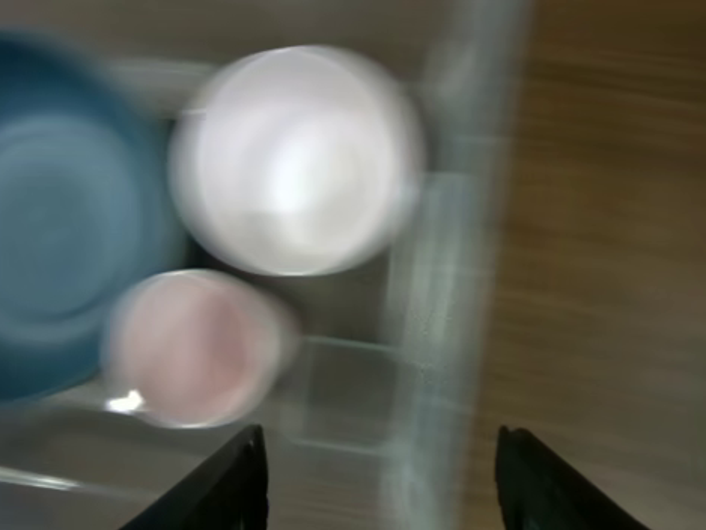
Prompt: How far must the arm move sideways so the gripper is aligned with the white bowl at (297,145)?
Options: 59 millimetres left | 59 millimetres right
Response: 59 millimetres left

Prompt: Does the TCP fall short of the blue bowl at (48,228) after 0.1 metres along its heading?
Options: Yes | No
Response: Yes

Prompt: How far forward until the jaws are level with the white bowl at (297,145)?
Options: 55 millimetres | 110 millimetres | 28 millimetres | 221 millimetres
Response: 221 millimetres

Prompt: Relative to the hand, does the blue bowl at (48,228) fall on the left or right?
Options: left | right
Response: left

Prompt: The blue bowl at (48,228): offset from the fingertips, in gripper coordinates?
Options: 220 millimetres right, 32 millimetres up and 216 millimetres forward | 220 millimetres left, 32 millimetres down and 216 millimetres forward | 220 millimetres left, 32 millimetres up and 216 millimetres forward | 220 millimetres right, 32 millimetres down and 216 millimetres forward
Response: 220 millimetres left, 32 millimetres down and 216 millimetres forward

